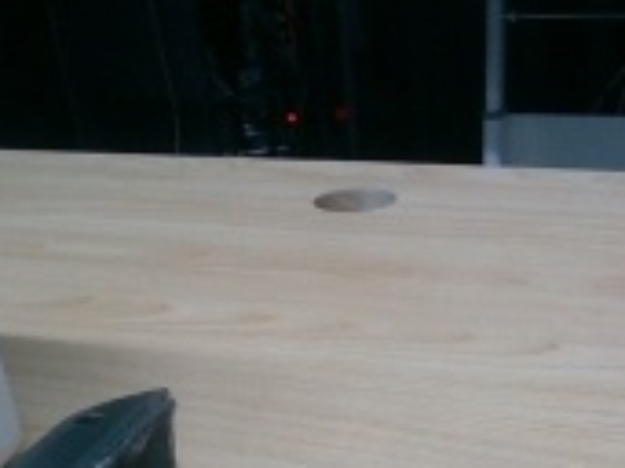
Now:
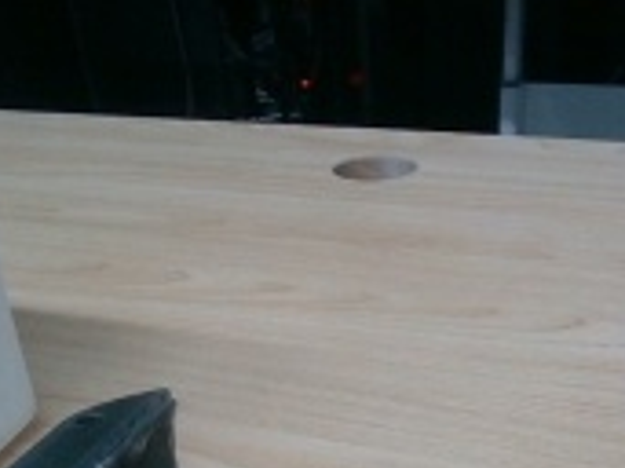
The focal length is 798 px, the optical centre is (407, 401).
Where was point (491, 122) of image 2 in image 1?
[475, 153]
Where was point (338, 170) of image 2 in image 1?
[319, 202]
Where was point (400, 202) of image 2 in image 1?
[379, 233]
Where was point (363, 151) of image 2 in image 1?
[344, 184]
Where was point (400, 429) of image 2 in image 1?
[375, 453]
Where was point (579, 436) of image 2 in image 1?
[549, 457]
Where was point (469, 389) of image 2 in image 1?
[443, 413]
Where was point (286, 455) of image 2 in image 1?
out of view
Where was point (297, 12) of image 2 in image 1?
[284, 49]
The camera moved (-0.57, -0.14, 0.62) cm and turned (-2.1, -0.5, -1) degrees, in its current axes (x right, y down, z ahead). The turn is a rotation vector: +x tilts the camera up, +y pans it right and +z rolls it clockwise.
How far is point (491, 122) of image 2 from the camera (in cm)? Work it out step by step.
Match in image 1: (475, 153)
Lens distortion: small
With the camera's turn undone = (475, 153) rotated by (2.1, 0.5, 1) degrees = (488, 122)
Shift in x = 488 − 491 = -3 px, too small to triangulate
Depth ≈ 190.4 cm
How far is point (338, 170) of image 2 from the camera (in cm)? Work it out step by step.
Match in image 1: (319, 202)
Lens distortion: small
With the camera's turn undone = (319, 202) rotated by (2.1, 0.5, 1) degrees = (329, 169)
Shift in x = 329 − 338 = -9 px, too small to triangulate
Depth ≈ 46.1 cm
